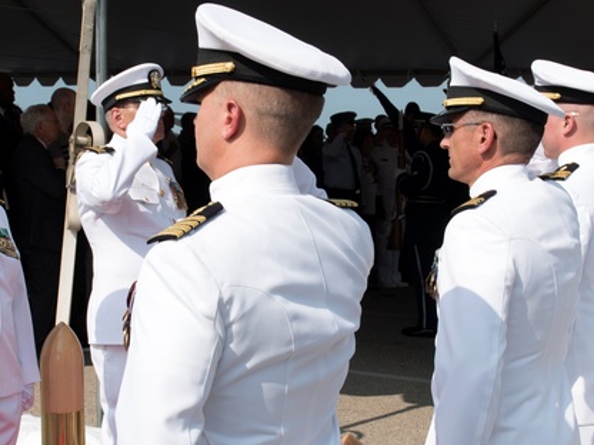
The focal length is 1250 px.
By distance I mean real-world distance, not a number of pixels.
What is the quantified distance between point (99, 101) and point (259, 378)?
155 inches

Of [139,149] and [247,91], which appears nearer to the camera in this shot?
[247,91]

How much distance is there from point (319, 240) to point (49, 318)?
7.20 metres

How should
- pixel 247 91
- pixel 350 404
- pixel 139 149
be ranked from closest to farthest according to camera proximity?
pixel 247 91
pixel 139 149
pixel 350 404

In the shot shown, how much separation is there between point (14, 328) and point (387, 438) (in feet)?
11.9

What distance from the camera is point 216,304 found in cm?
196

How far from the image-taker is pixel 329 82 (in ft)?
7.14

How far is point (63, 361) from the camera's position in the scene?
435 cm

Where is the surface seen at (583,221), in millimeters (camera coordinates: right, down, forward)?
(822, 2, 3757)

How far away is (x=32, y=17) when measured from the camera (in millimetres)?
13303

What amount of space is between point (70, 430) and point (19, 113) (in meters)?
6.40

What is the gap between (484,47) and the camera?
1366cm

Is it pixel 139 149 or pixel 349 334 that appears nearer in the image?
pixel 349 334

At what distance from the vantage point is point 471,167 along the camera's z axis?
3.30 metres

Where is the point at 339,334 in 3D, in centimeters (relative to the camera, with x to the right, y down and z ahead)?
(7, 19, 216)

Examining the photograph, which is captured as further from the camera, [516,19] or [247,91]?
[516,19]

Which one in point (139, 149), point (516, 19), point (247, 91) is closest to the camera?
point (247, 91)

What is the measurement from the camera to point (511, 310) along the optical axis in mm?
2981

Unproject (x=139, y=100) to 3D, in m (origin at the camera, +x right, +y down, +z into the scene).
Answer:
(-0.70, -0.55, 5.59)

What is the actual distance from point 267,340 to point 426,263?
8.62 metres

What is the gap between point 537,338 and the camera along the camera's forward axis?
3.05 m

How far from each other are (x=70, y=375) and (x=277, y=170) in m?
2.44

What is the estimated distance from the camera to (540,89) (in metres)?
4.16
